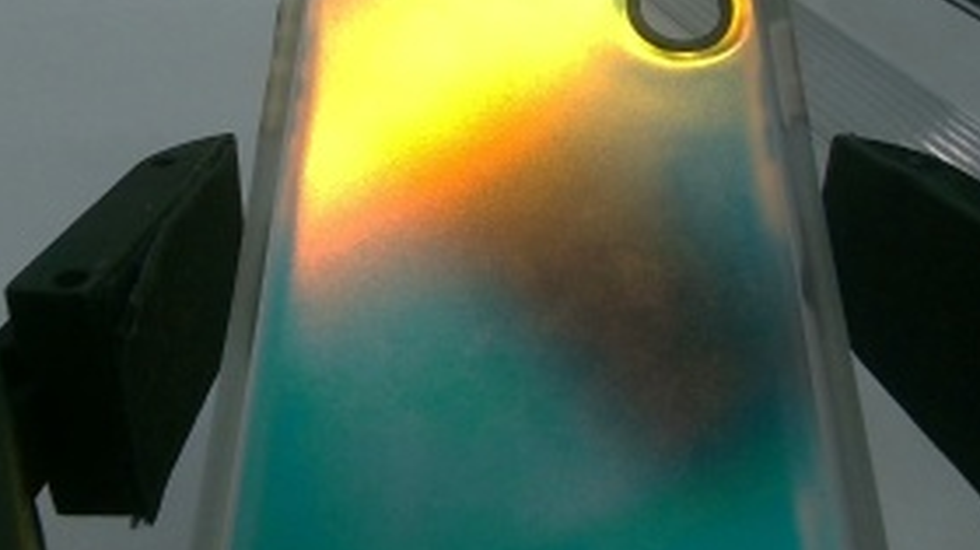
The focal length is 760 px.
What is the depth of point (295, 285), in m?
0.081
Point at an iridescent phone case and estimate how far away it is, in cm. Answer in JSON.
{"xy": [537, 408], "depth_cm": 7.5}
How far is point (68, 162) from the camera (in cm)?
21.5
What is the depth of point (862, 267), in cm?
8.4
